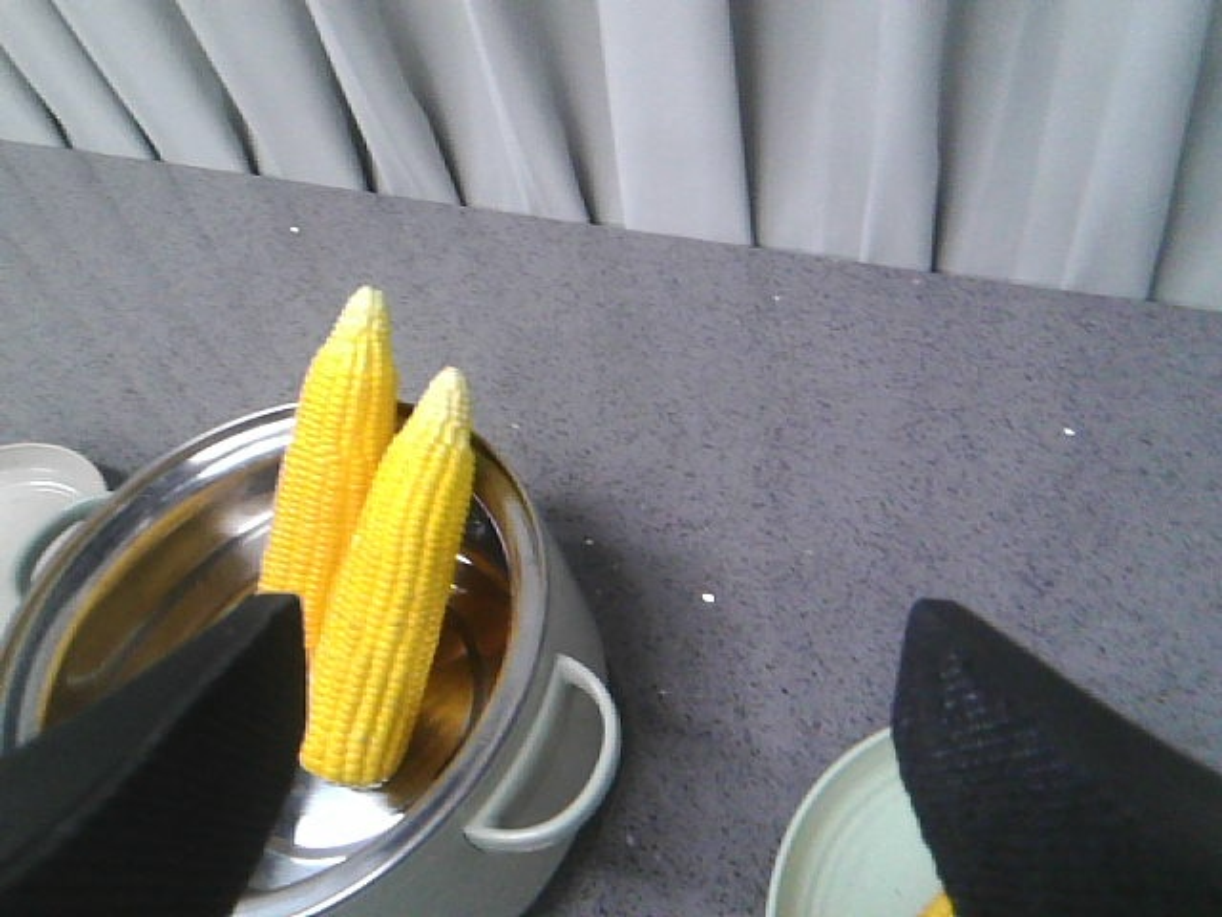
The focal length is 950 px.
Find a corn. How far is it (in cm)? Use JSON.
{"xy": [392, 587], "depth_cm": 39.6}
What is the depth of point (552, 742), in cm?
36.0
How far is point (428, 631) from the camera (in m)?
0.404
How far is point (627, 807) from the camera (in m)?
0.453
